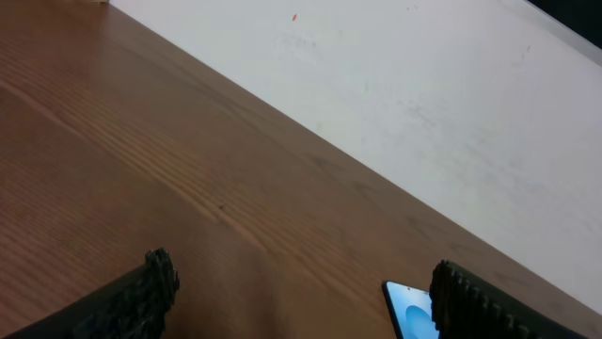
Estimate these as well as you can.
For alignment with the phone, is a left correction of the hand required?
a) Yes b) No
b)
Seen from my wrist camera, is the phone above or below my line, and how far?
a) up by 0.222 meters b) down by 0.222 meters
b)
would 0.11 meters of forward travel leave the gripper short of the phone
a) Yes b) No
a)
